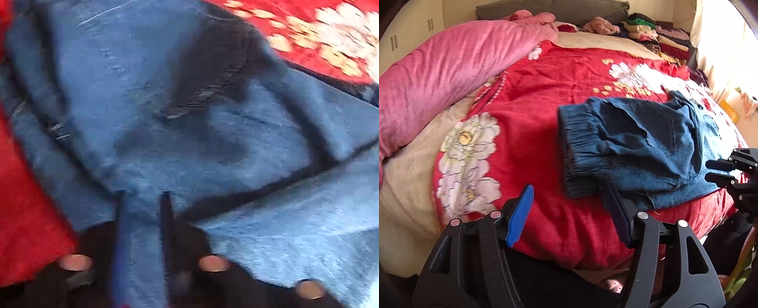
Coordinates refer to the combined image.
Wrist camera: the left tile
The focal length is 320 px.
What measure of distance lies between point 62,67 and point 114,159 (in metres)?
0.063

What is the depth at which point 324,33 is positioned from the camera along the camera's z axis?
1.005 feet

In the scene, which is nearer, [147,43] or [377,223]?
[377,223]

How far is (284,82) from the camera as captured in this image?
171mm

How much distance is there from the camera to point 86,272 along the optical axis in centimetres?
7.4

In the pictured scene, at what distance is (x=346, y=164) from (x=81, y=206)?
0.144 meters

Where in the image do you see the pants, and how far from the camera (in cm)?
(172, 92), 18.9 cm

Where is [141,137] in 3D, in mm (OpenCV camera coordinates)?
(-27, -9, 178)

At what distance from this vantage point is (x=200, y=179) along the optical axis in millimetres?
161

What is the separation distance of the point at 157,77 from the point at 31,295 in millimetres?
157

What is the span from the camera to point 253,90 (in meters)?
0.177

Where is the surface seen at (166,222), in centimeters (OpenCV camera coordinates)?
(-0.7, 2.2, 10.2)

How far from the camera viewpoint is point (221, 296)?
0.071m

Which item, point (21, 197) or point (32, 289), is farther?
point (21, 197)

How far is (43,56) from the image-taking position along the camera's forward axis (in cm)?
17.3

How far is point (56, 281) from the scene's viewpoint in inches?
2.67

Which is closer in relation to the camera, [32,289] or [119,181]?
[32,289]

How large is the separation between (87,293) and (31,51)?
163 mm
